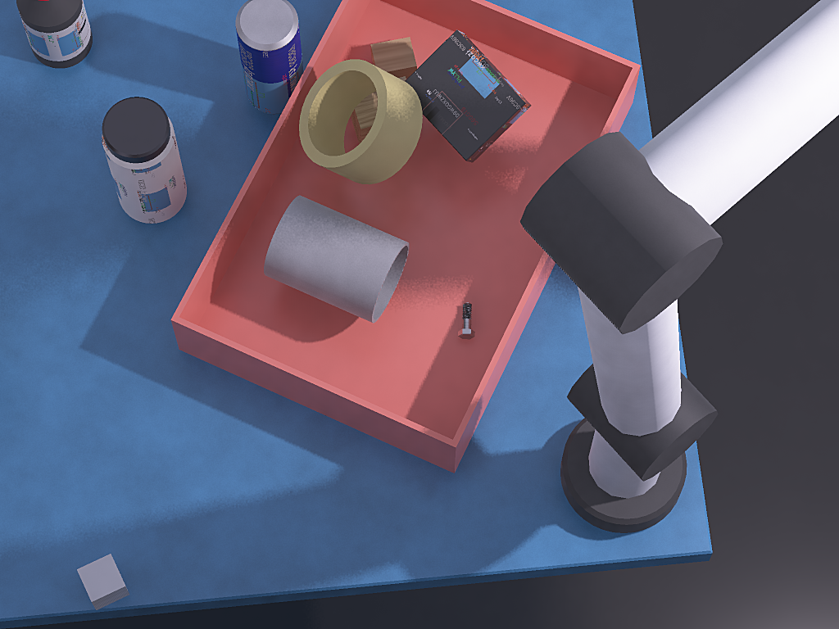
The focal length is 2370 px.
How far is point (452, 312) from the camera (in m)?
2.039
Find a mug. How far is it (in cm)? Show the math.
Location: (336, 259)
Opposite edges: (318, 298), (353, 218)
Span in the image = sqrt((353 - 318)**2 + (298 - 218)**2) = 87 px
True span ~ 7.3 cm
Distance from the camera = focal length * true span / span in the image = 2370 * 7.3 / 87 = 198.9 cm
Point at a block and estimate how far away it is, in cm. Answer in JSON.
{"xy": [395, 56], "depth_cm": 209.9}
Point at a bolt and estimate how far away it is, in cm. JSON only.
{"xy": [466, 323], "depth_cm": 202.5}
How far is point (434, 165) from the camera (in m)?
2.086
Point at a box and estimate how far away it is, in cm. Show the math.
Location: (466, 97)
Opposite edges: (428, 58), (500, 134)
Span in the image = sqrt((500 - 428)**2 + (134 - 58)**2) = 105 px
True span ~ 9.1 cm
Distance from the camera = focal length * true span / span in the image = 2370 * 9.1 / 105 = 205.4 cm
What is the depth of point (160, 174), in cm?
197.7
